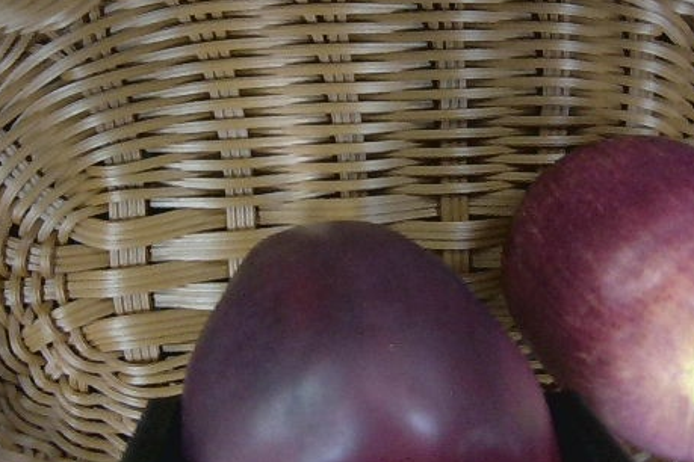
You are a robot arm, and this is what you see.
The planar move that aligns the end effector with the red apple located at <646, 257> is 7 cm to the right and 4 cm up.
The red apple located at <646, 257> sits 16 cm from the camera.
